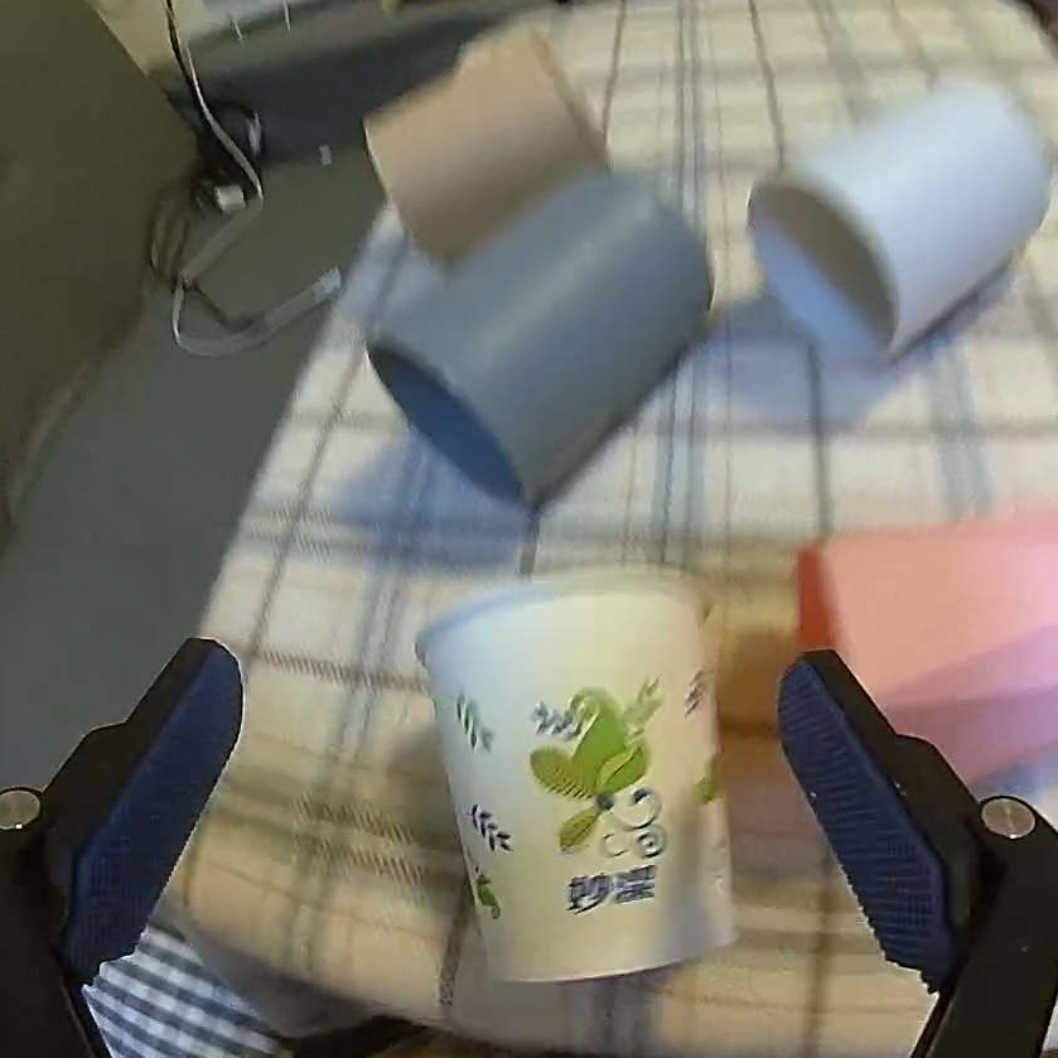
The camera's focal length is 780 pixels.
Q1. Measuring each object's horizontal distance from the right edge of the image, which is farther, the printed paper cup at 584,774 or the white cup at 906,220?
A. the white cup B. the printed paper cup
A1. B

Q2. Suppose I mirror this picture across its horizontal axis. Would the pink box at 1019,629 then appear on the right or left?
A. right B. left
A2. A

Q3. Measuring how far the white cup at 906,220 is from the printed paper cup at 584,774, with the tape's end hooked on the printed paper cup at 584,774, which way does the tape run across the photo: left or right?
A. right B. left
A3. A

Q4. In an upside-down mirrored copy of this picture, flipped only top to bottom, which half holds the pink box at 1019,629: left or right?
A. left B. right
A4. B

